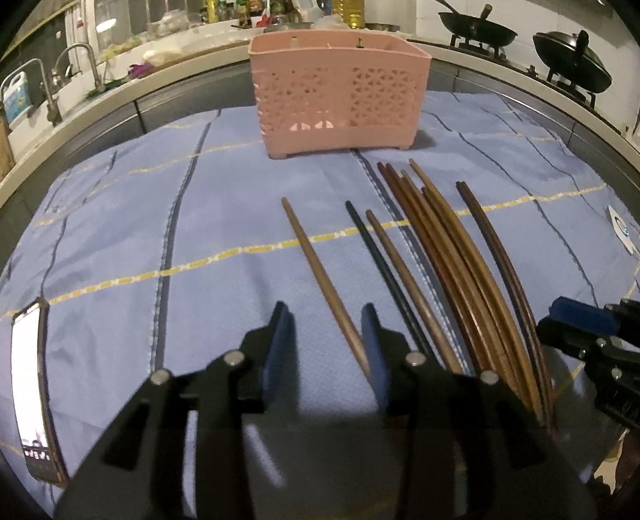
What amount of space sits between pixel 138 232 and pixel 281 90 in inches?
6.37

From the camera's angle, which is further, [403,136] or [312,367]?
[403,136]

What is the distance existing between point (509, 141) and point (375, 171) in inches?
10.55

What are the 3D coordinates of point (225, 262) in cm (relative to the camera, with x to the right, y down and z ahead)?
(-5.7, 0.2, 14.6)

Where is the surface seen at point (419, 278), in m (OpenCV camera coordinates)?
(0.059, 0.011, 0.141)

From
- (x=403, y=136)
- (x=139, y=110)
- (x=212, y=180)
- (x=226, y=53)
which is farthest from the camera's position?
(x=226, y=53)

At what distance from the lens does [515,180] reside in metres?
0.204

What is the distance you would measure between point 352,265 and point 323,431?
0.302ft

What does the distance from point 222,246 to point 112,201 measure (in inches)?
6.55

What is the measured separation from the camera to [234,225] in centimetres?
16.5

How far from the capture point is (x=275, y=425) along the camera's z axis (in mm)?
93

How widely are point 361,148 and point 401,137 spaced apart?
0.043m

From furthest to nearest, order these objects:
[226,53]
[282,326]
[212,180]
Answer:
[226,53], [212,180], [282,326]

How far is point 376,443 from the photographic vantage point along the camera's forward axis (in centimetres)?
8.8

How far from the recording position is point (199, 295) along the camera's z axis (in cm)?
13.2

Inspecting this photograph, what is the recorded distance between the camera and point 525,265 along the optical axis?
0.464 ft

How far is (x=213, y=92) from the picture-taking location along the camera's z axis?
19.03 inches

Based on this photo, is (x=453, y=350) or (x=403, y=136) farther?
(x=403, y=136)

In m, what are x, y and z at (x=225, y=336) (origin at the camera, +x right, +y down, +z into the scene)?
(-0.048, 0.039, 0.118)

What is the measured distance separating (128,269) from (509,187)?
0.342m

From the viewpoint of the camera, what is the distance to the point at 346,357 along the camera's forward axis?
113 mm

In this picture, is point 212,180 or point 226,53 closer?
point 212,180

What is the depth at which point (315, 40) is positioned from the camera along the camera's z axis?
0.638 feet
